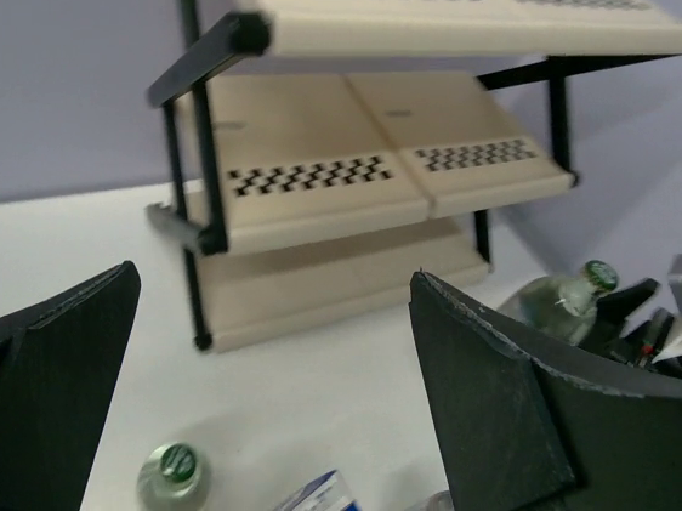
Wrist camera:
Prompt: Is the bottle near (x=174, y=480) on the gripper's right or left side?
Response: left

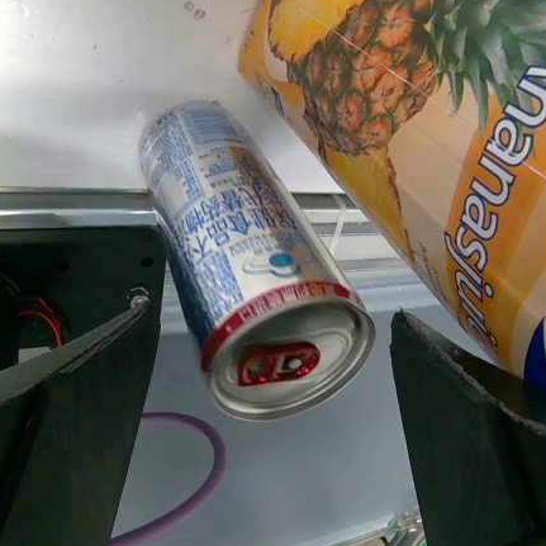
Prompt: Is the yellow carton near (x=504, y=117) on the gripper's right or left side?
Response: right

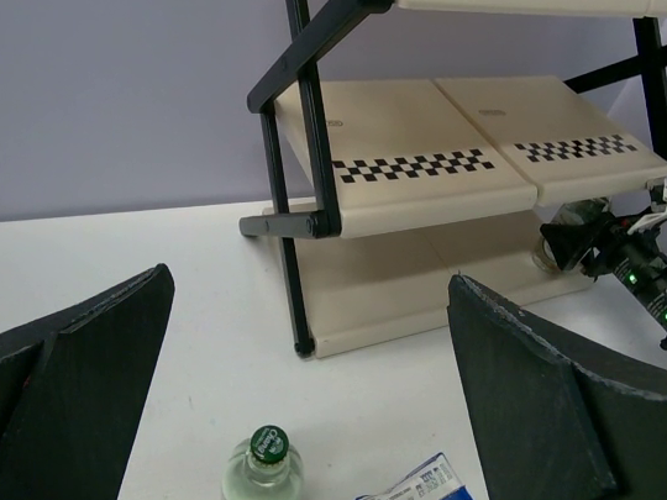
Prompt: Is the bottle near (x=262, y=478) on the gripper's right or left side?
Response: left

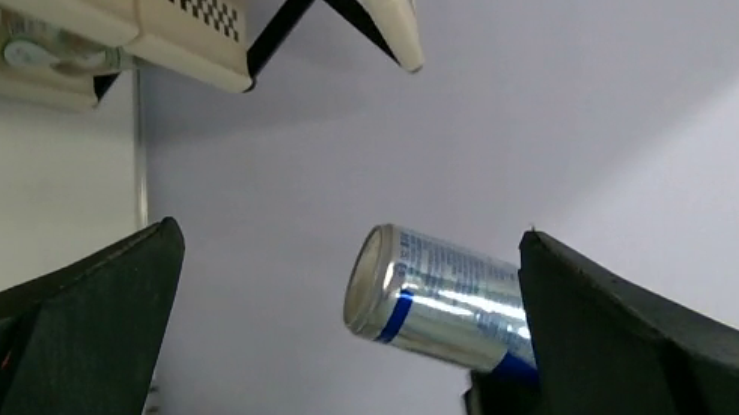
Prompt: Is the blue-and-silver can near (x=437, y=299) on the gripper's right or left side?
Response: right

